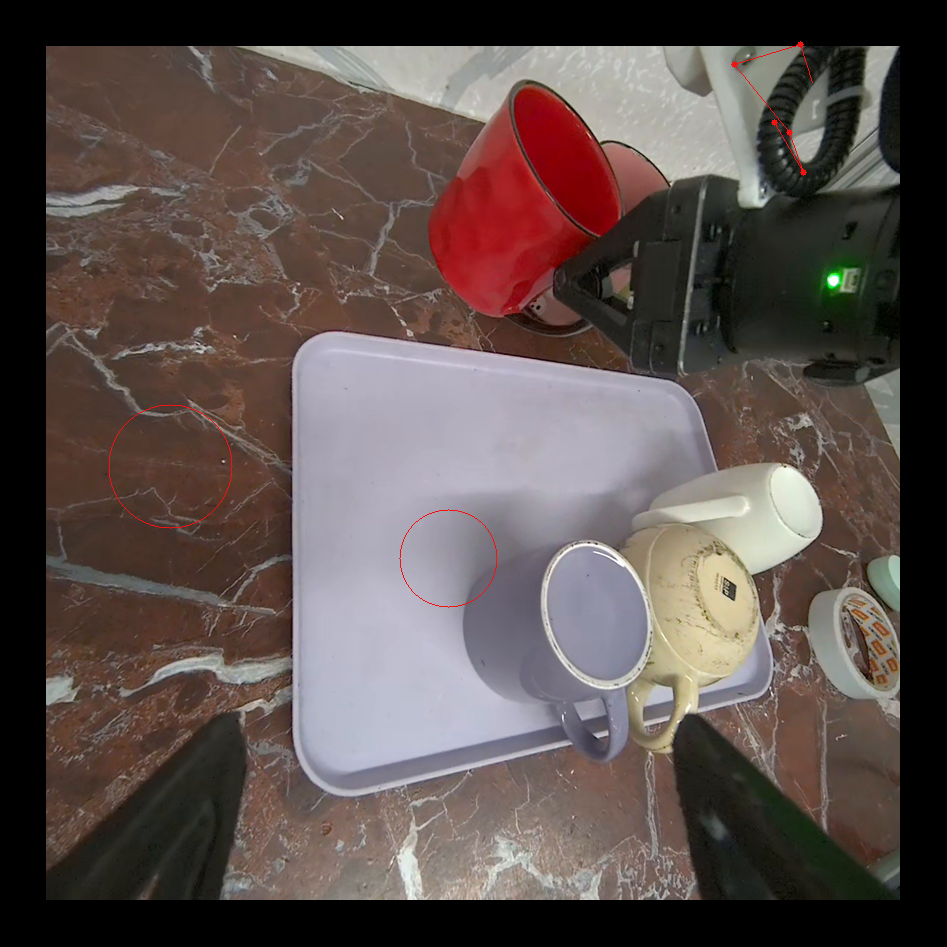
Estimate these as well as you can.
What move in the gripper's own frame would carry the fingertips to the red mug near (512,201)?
2.7 centimetres right, 9.3 centimetres up, 21.3 centimetres forward
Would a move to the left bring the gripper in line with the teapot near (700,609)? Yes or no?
no
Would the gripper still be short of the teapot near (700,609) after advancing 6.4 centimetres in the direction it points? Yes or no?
yes
